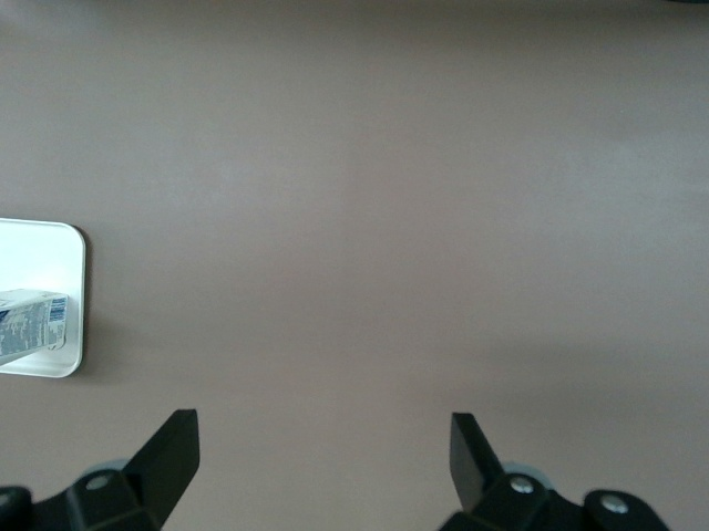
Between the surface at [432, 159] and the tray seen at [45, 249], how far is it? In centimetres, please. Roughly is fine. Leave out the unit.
55
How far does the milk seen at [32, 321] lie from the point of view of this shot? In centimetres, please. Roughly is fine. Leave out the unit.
55
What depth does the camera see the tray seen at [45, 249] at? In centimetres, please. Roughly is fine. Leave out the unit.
59
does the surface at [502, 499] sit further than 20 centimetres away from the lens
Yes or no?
No
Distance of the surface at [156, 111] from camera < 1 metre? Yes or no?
Yes
